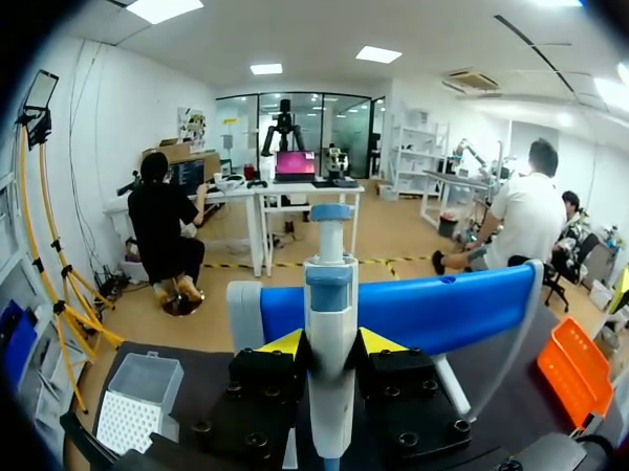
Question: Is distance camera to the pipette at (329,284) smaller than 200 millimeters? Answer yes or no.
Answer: yes

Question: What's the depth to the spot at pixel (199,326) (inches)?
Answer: It's about 51.5 inches away.

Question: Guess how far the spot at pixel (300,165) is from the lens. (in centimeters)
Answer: The depth is 188.1 centimeters.

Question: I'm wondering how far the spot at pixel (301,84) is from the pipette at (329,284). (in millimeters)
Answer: Best guess: 5847 millimeters.

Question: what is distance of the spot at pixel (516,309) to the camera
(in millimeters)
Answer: 147 millimeters.

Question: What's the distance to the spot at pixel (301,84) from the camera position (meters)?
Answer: Around 4.556 meters.

